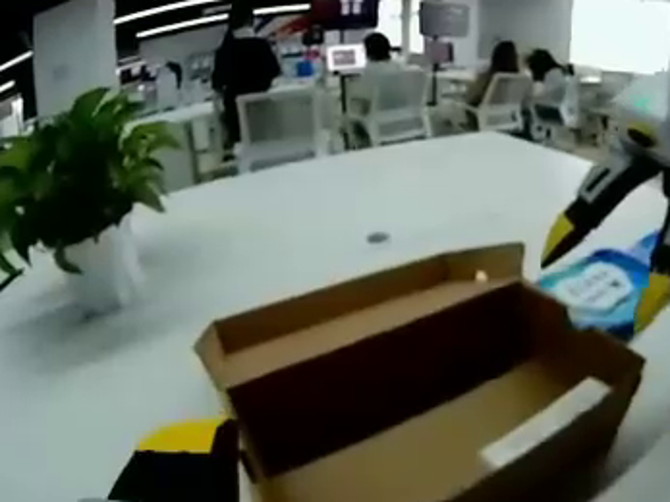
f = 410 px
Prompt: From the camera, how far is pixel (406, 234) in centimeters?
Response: 68.4 centimetres

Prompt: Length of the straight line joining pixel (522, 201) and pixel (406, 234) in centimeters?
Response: 26.4 centimetres

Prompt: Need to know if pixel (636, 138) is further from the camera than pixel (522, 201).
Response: no

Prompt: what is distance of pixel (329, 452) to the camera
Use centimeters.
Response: 33.2 centimetres

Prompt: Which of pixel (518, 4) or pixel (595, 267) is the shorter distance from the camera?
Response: pixel (595, 267)

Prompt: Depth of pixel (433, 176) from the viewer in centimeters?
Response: 93.7 centimetres

